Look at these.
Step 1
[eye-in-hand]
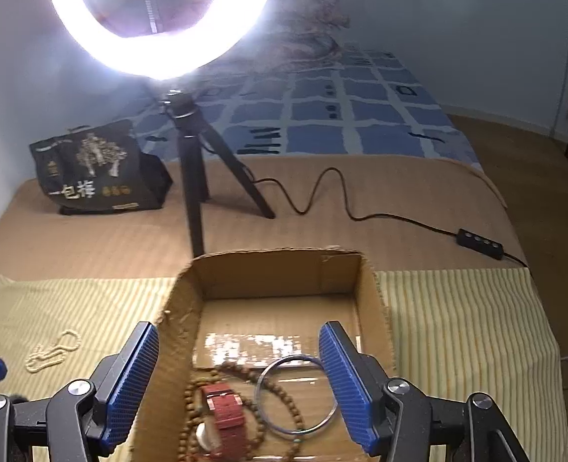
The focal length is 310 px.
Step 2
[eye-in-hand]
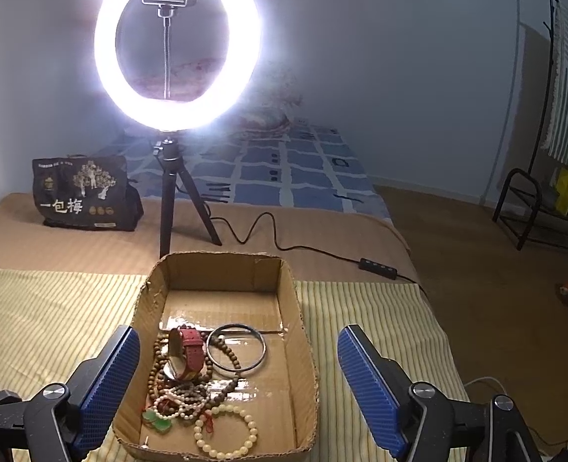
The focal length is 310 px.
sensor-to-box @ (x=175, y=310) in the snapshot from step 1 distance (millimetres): 248
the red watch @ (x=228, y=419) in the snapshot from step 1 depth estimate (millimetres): 167
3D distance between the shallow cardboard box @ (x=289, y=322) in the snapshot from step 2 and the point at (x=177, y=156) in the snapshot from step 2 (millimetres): 287
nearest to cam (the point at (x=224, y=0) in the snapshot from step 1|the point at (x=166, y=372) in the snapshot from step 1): point at (x=224, y=0) in the snapshot from step 1
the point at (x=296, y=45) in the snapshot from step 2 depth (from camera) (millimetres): 1408
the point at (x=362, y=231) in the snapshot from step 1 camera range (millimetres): 375
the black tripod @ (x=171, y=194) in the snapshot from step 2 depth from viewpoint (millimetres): 439
